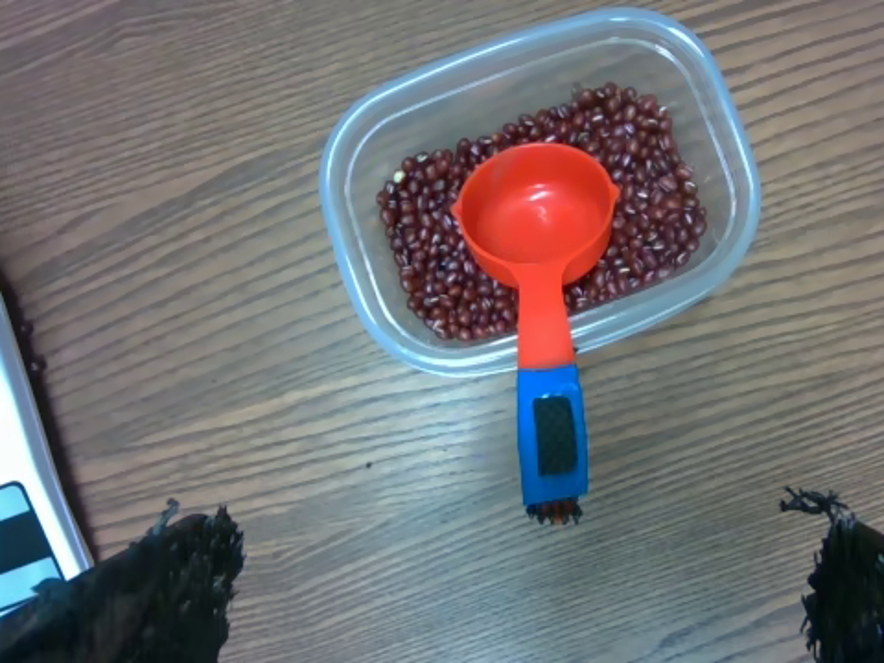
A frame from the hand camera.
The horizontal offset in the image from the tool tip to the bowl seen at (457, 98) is 3.1 cm left.
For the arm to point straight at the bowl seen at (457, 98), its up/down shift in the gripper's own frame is 5.6 cm up.
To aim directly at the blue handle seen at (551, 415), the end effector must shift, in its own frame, down.
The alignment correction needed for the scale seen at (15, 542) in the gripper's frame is 24.2 cm left and 13.4 cm down.
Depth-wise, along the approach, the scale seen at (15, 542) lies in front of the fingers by 13.6 cm.
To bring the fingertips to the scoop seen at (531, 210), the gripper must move 0.2 cm left, 0.8 cm up and 19.2 cm forward.
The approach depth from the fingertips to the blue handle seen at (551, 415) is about 9.9 cm.
